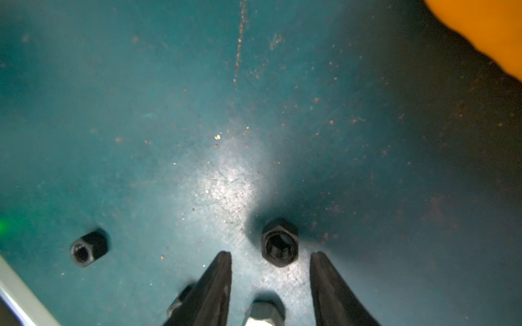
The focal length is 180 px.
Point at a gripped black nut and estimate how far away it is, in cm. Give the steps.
Location: (89, 247)
Edge pixels: (82, 236), (96, 259)
Size in pixels = √((96 − 82)² + (259 − 236)²) = 27 px
Physical size ≈ 1.7 cm
Distance from the camera = focal length × physical size / size in pixels = 180 × 1.7 / 27 = 11.3 cm
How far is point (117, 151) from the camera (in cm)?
12.3
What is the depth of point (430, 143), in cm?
9.5
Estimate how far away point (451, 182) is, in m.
0.095
